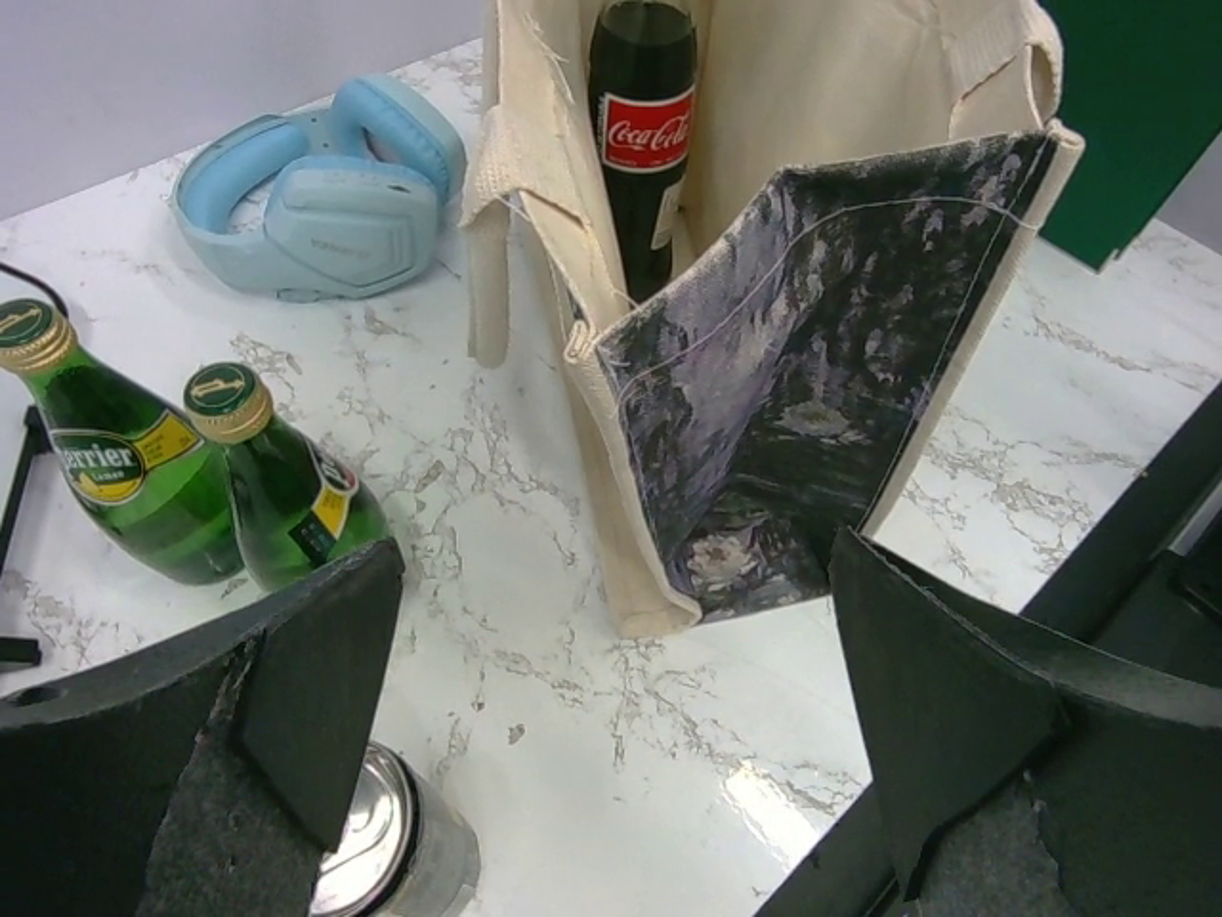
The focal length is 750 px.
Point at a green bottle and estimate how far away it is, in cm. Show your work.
Location: (142, 472)
Endpoints: (72, 487), (157, 397)
Size in the image = √((157 - 72)² + (487 - 397)²) = 124 px
Real size ≈ 5.4 cm
Distance from the camera = focal length · real size / size in the image = 750 · 5.4 / 124 = 32.7 cm
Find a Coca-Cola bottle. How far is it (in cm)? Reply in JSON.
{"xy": [642, 48], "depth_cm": 39.0}
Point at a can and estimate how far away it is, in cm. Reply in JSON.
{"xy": [405, 860], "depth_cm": 23.1}
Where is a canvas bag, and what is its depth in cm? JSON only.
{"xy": [881, 167], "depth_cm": 19.8}
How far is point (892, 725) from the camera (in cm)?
11.5
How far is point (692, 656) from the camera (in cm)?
41.7
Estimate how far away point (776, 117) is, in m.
0.40
